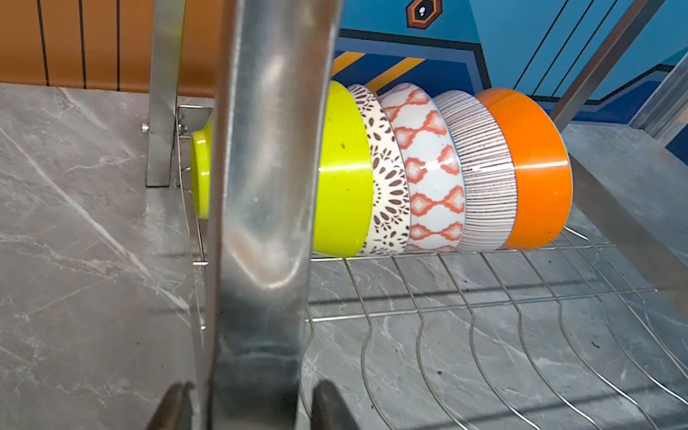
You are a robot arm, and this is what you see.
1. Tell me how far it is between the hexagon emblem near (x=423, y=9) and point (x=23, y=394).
503 mm
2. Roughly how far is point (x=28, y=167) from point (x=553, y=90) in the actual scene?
675 mm
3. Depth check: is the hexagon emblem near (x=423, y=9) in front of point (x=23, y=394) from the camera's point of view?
no
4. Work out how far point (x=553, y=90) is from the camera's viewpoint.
682 mm
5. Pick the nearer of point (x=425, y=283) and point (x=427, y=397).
point (x=427, y=397)
